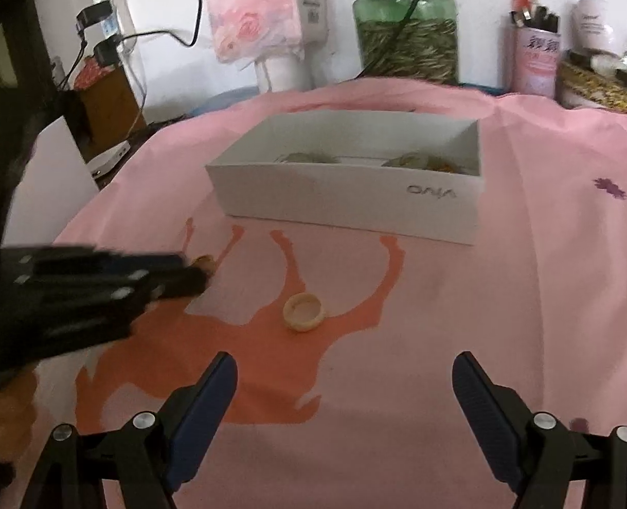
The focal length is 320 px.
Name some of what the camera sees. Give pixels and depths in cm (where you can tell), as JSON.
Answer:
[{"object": "green jar", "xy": [407, 34], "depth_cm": 26.6}, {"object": "box", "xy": [346, 200], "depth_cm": 18.7}, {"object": "cream ring", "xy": [303, 311]}]

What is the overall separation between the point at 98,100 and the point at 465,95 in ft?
7.689

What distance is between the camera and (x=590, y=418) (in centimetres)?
8.2

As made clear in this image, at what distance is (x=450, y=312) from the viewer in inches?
5.64

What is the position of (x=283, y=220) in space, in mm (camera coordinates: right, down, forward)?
(-21, -24, 223)

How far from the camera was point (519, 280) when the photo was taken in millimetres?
145

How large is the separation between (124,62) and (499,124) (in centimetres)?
73.0

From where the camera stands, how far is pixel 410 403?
116mm

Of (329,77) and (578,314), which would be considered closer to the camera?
(578,314)

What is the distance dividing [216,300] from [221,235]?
62mm

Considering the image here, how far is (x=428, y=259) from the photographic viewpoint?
17.1cm

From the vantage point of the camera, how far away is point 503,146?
0.802 ft

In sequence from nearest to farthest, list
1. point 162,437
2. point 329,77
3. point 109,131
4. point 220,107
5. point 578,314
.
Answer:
point 162,437, point 578,314, point 329,77, point 220,107, point 109,131

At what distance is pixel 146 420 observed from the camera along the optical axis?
0.068 metres

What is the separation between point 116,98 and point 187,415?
2.262 m

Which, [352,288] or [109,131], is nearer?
[352,288]

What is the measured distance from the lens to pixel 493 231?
0.174m

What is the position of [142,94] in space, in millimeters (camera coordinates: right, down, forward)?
(-395, -364, 577)
